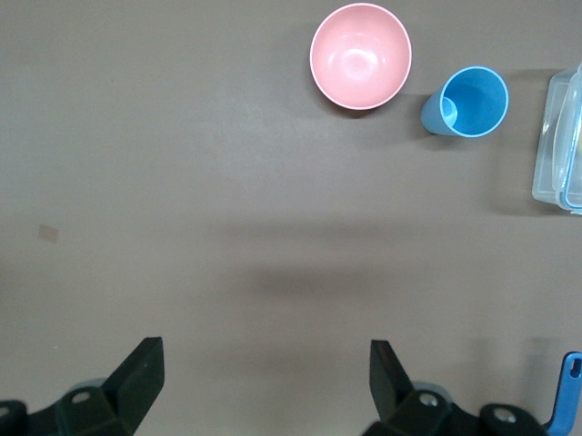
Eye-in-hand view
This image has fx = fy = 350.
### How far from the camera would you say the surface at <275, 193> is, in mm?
545 mm

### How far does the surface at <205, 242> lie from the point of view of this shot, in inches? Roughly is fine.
22 in

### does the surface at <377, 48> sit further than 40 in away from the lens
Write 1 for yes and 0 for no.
0

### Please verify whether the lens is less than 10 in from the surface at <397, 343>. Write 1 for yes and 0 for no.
0

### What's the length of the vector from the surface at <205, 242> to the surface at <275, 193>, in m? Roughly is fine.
0.14 m

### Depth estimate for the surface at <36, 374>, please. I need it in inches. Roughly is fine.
23 in

